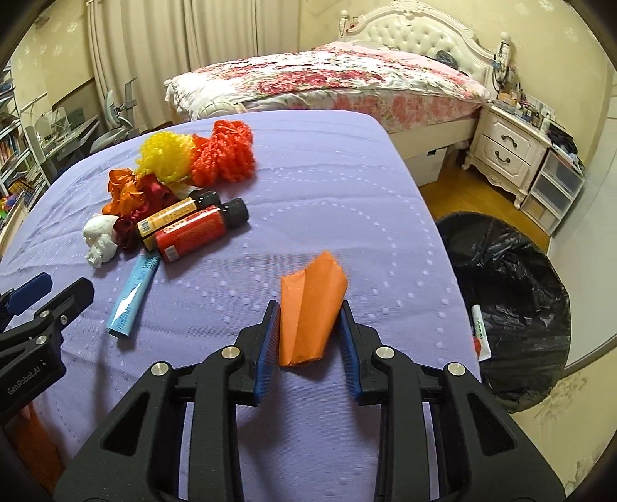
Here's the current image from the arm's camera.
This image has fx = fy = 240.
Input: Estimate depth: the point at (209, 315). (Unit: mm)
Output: Approximately 126 millimeters.
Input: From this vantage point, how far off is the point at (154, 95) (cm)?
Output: Maybe 176.2 centimeters.
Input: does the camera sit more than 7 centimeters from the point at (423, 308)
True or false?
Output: True.
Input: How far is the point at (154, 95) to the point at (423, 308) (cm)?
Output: Approximately 293.9 centimeters.
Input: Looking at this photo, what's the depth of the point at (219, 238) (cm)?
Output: The camera is 16.4 centimeters from the point at (219, 238).
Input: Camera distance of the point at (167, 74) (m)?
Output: Maybe 1.685 meters.
